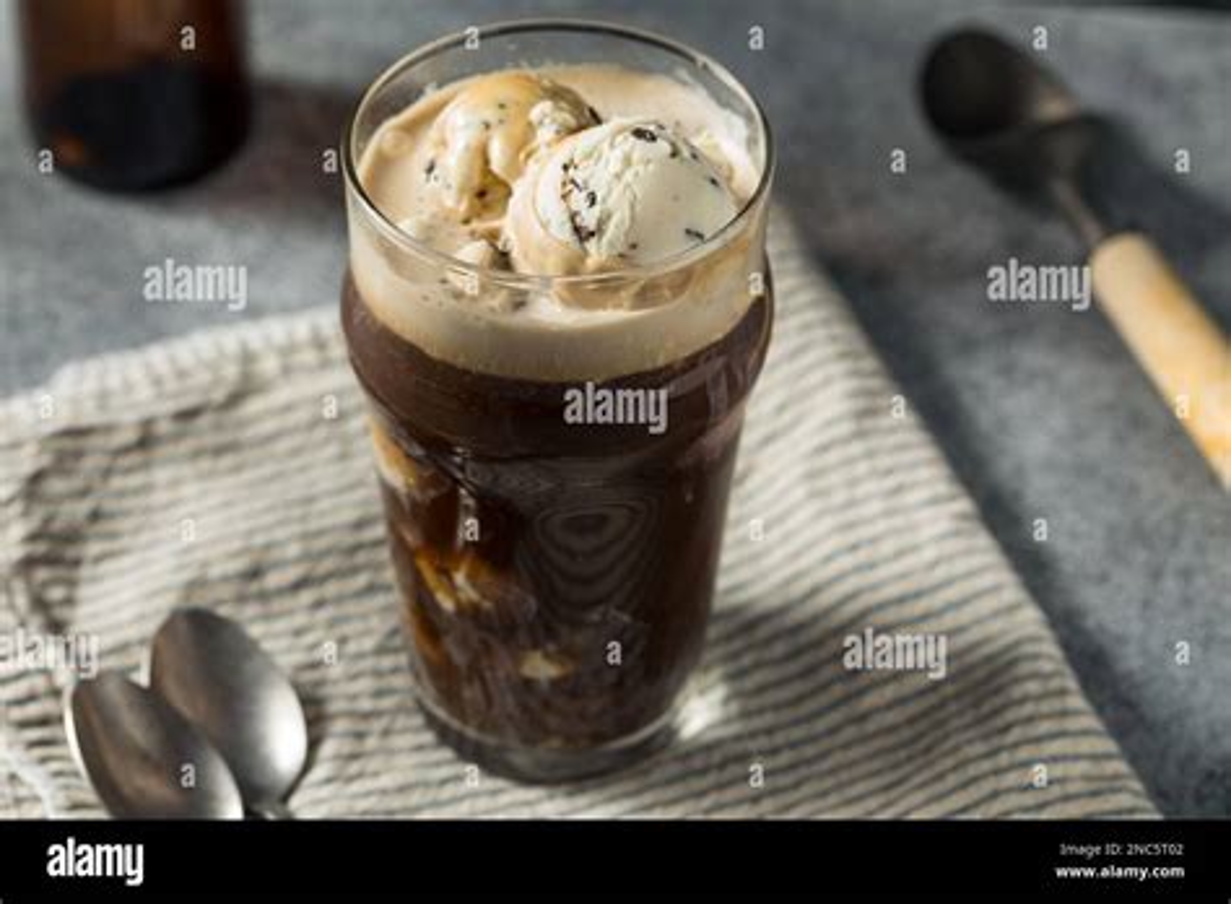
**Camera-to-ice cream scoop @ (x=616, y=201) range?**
Looks like 60.0 centimeters.

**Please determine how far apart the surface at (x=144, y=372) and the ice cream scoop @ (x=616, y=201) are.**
Estimated: 20.5 centimeters.

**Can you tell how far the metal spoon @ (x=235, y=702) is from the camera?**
The metal spoon @ (x=235, y=702) sits about 69.1 centimeters away.

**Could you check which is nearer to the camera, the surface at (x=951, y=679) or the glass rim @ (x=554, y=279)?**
The glass rim @ (x=554, y=279) is in front.

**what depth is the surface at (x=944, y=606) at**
Close to 72.5 centimeters.

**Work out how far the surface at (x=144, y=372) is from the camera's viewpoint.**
76.4 centimeters.

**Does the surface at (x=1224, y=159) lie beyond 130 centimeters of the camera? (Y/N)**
N

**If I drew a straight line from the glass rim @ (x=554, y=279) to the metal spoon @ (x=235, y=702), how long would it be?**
Close to 15.3 centimeters.

